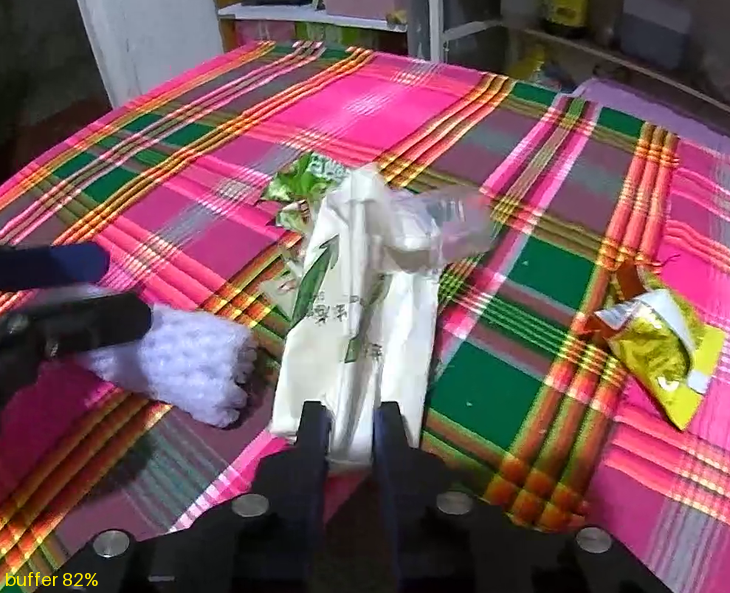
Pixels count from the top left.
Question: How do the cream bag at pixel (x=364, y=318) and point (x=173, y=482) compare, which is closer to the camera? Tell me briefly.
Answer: The closer one is the cream bag at pixel (x=364, y=318).

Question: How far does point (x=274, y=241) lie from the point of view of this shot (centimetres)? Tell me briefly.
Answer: Point (x=274, y=241) sits about 22.6 cm away.

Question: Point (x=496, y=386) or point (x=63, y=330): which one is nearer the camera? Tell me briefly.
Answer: Point (x=63, y=330), by the look of it.

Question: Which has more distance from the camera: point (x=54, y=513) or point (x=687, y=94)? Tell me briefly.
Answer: Point (x=687, y=94) lies farther out.

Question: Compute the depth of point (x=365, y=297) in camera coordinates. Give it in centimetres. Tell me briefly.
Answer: About 11.7 cm.

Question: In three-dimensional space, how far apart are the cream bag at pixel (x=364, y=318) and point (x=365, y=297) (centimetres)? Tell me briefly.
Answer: Around 0.6 cm, point to point.

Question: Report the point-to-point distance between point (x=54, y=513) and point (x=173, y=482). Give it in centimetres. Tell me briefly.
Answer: They're about 5.5 cm apart.

